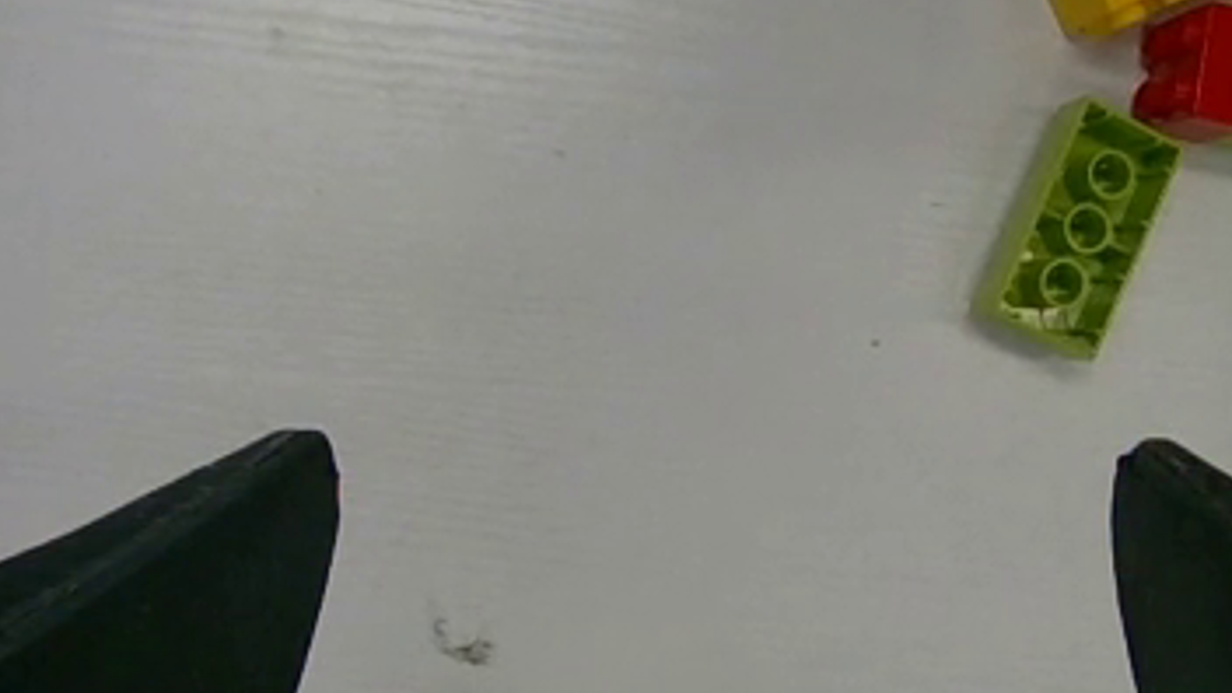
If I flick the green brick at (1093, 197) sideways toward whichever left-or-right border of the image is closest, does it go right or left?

right

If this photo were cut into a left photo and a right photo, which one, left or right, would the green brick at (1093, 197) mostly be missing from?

left

